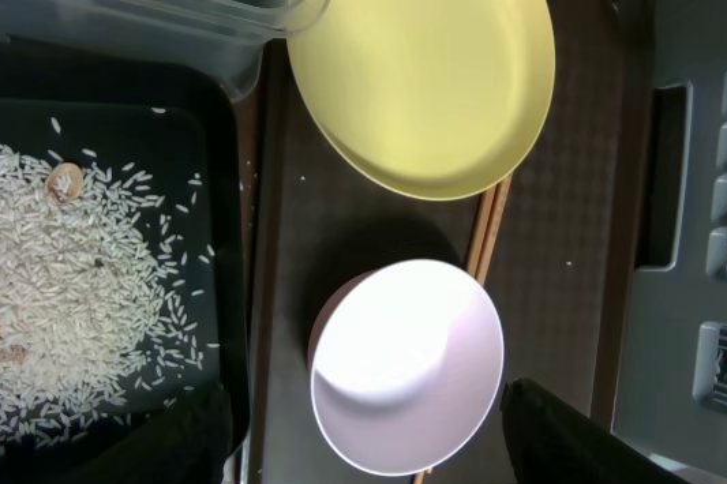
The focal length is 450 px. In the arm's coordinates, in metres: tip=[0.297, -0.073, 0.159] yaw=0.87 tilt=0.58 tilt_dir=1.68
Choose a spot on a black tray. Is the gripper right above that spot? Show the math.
Black tray: pixel (3, 83)
Spot straight below the gripper: (243, 297)
Gap right in the picture ≈ -0.100 m
Gap up in the picture ≈ 0.096 m
Picture right, in the arm's axes = (cos(yaw), sin(yaw)) = (cos(0.87), sin(0.87)) = (0.645, 0.764)
Picture up, in the arm's axes = (-sin(yaw), cos(yaw)) = (-0.764, 0.645)
Move = gap right · picture right + gap up · picture up = -0.100 · (0.645, 0.764) + 0.096 · (-0.764, 0.645) = (-0.138, -0.014) m
New position = tip + move = (0.297, -0.073) + (-0.138, -0.014) = (0.159, -0.087) m
Length of the move = √((-0.138)² + (-0.014)²) = 0.139 m
Lined up (within 0.02 m)? 0.139 ≥ 0.02, so no
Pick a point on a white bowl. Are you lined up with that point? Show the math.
White bowl: pixel (407, 352)
Spot straight below the gripper: (243, 297)
Gap right in the picture ≈ 0.106 m
Gap up in the picture ≈ -0.043 m
Picture right, in the arm's axes = (cos(yaw), sin(yaw)) = (cos(0.87), sin(0.87)) = (0.645, 0.764)
Picture up, in the arm's axes = (-sin(yaw), cos(yaw)) = (-0.764, 0.645)
Move = gap right · picture right + gap up · picture up = 0.106 · (0.645, 0.764) + (-0.043) · (-0.764, 0.645) = (0.101, 0.053) m
New position = tip + move = (0.297, -0.073) + (0.101, 0.053) = (0.398, -0.020) m
Length of the move = √(0.101² + 0.053²) = 0.114 m
Lined up (within 0.02 m)? 0.114 ≥ 0.02, so no
